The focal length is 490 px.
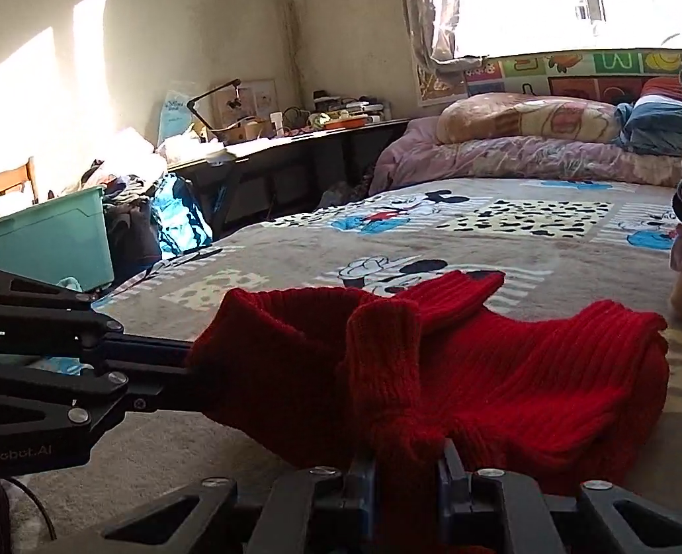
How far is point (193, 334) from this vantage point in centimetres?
55.5

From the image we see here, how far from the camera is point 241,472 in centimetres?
29.7

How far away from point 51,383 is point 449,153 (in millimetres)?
1458

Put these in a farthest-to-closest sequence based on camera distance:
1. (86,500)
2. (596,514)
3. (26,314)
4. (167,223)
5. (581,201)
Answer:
1. (167,223)
2. (581,201)
3. (86,500)
4. (26,314)
5. (596,514)

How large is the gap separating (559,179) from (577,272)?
798mm

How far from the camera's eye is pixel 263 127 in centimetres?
208.3

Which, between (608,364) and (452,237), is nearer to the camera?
(608,364)

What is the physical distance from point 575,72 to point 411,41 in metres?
0.655

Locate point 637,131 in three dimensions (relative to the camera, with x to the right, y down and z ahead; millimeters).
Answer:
(743, -402, 1068)

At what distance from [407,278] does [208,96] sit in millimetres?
1720

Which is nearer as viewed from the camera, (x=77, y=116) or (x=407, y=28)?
(x=77, y=116)

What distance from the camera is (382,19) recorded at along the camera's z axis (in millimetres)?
1984

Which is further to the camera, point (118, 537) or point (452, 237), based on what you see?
point (452, 237)

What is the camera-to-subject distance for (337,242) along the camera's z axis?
2.809 ft

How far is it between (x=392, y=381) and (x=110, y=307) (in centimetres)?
72.5

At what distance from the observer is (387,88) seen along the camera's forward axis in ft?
6.921

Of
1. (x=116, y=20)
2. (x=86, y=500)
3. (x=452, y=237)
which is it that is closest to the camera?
(x=86, y=500)

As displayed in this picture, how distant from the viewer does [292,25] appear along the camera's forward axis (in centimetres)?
233.6

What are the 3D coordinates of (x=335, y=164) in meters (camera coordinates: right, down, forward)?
(-0.034, -0.556, 2.410)

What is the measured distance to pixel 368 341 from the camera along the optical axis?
0.142 meters

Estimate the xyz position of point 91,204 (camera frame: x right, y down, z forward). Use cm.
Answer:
(-73.8, -22.9, 131.6)

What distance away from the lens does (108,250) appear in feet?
4.479

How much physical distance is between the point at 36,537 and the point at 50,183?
5.387ft
